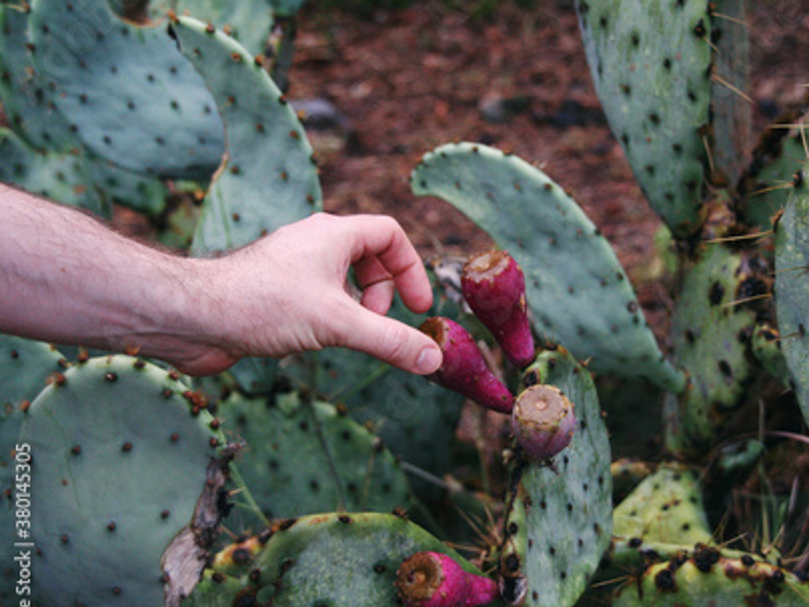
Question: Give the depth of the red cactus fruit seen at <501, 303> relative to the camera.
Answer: Approximately 76.8 cm.

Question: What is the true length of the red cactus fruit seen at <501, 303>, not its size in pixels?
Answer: Approximately 7.0 cm.

